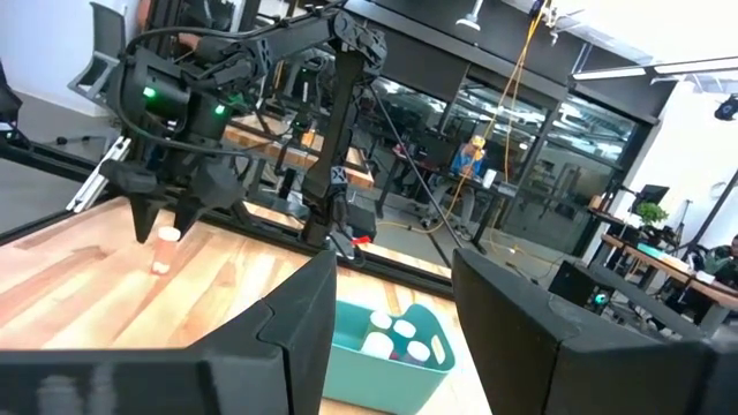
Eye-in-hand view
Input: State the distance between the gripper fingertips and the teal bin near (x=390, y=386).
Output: 0.322 m
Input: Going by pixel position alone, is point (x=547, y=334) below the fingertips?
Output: yes
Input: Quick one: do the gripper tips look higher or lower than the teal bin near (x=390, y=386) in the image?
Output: higher
